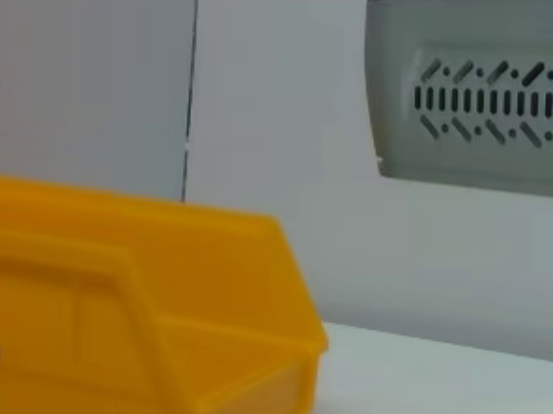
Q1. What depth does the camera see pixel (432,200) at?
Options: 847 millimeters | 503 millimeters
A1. 847 millimeters

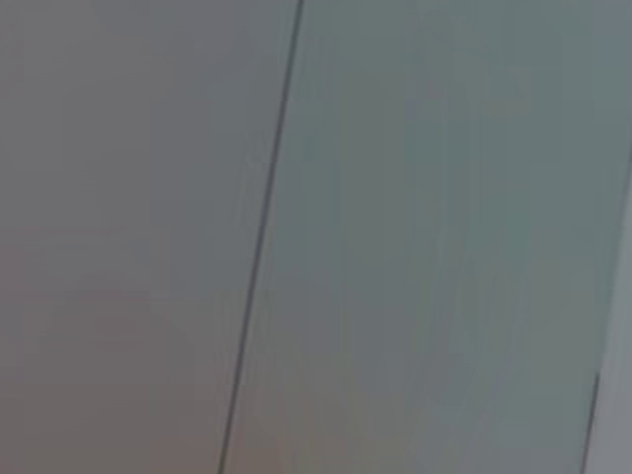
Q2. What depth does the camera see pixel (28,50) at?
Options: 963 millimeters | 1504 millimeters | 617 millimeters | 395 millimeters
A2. 395 millimeters

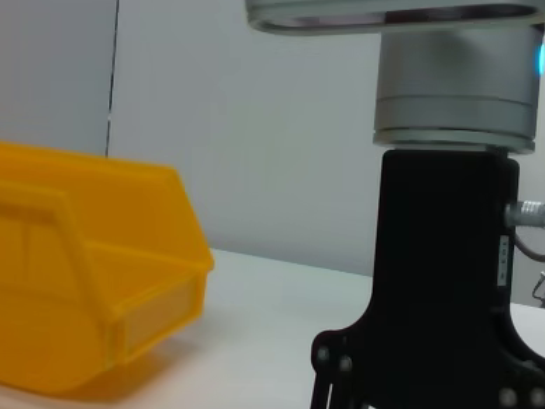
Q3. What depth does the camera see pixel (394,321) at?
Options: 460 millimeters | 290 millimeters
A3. 290 millimeters

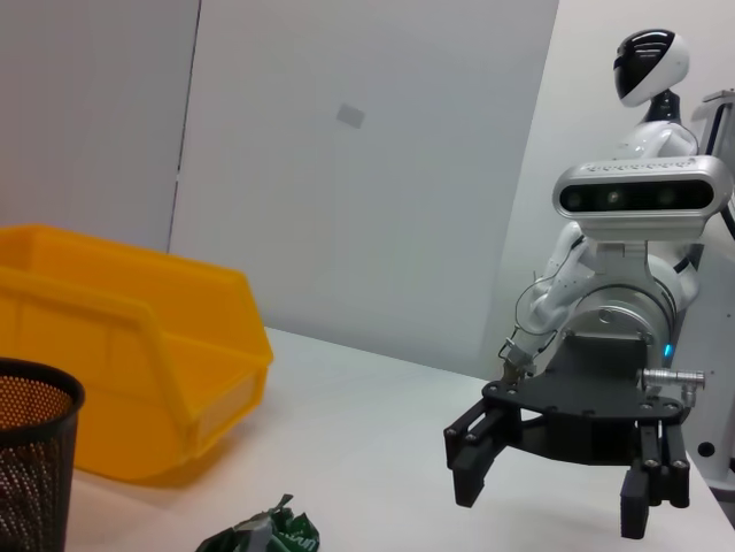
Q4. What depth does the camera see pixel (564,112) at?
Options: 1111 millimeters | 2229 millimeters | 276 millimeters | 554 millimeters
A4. 2229 millimeters

